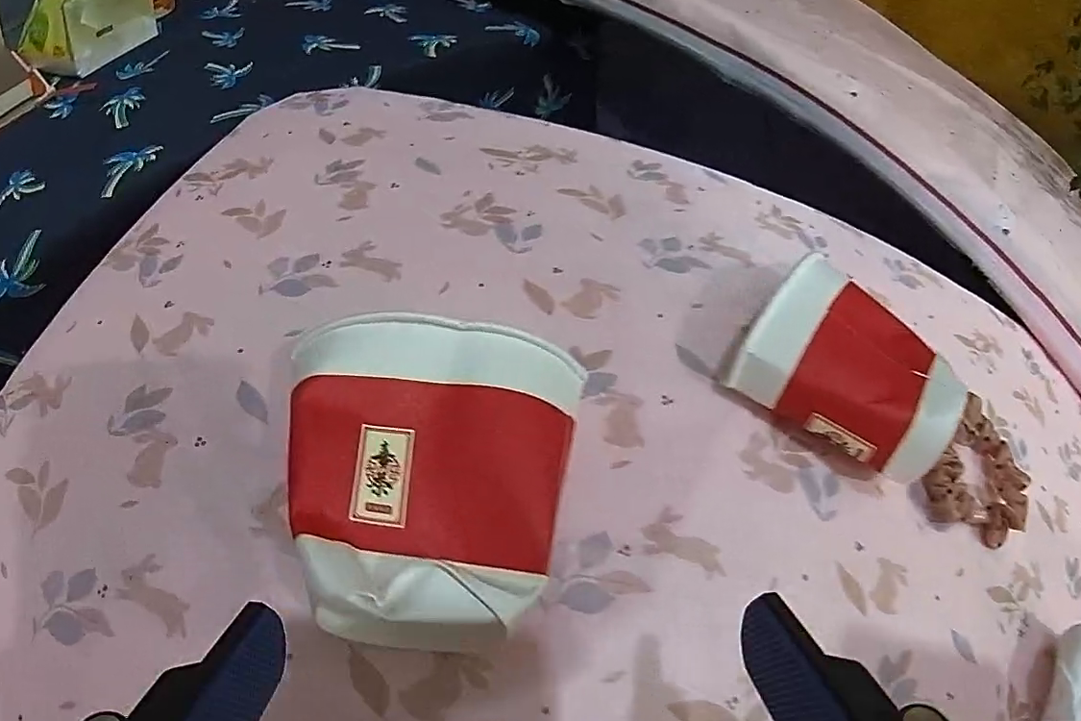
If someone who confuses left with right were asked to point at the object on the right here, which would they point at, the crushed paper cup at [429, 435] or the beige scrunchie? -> the crushed paper cup
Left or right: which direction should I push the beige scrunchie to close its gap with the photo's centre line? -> left
